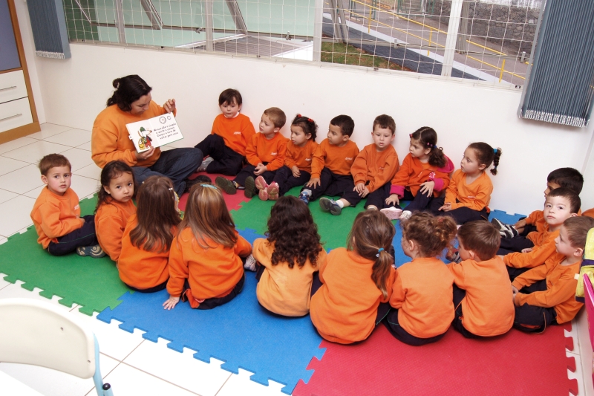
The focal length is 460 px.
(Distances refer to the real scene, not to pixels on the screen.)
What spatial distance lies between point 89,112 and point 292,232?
11.8 ft

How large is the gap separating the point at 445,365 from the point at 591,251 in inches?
33.8

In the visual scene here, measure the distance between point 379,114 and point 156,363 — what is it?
247cm

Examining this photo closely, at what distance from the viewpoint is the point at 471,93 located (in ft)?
10.9

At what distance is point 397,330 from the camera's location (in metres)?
2.27

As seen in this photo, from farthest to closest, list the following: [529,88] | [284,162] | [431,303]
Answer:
1. [284,162]
2. [529,88]
3. [431,303]

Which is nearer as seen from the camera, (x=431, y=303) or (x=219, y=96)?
(x=431, y=303)

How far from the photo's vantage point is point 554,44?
2922mm

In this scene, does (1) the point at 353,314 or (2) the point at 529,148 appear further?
(2) the point at 529,148

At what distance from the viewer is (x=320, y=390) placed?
2.01 m

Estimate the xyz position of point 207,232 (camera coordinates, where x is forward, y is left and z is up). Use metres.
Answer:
(2.34, 0.46, -0.17)

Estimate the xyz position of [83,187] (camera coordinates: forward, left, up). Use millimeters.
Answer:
(3824, 1775, 86)

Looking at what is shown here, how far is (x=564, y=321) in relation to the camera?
2.34 metres

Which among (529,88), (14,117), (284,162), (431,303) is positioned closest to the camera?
(431,303)

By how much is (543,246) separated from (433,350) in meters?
0.87

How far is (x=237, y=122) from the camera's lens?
412 centimetres

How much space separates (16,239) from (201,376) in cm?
182

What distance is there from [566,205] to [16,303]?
103 inches

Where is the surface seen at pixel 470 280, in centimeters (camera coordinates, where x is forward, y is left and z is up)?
(222, -84, -40)

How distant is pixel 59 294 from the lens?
2.57 m

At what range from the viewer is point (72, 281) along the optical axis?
8.81 feet

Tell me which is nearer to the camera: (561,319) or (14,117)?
(561,319)

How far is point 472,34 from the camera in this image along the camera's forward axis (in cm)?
324
